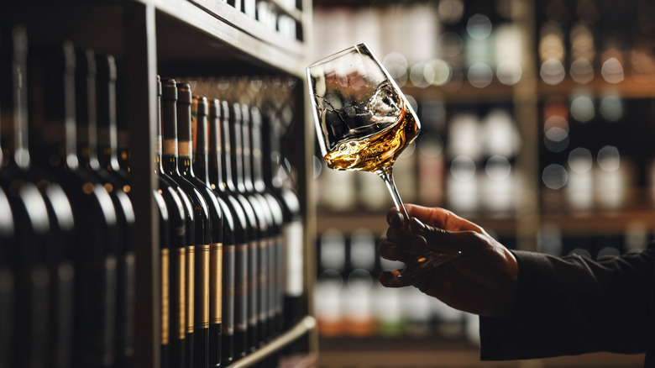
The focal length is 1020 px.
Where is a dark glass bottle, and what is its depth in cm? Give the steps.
Position in the image: (252, 223)
Endpoints: (232, 104), (244, 354)
Apparent size = sqrt((244 - 232)^2 + (354 - 104)^2) = 250 px
Real size: about 27.9 cm
Depth = focal length * real size / apparent size = 1020 * 27.9 / 250 = 113.8 cm
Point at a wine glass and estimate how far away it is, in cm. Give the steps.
Position in the image: (365, 126)
Endpoints: (335, 54), (426, 270)
Apparent size = sqrt((426 - 335)^2 + (270 - 54)^2) = 234 px
Real size: about 23.5 cm
Depth = focal length * real size / apparent size = 1020 * 23.5 / 234 = 102.4 cm
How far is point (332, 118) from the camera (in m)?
1.017
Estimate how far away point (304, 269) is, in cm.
132.6
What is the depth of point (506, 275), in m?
1.260
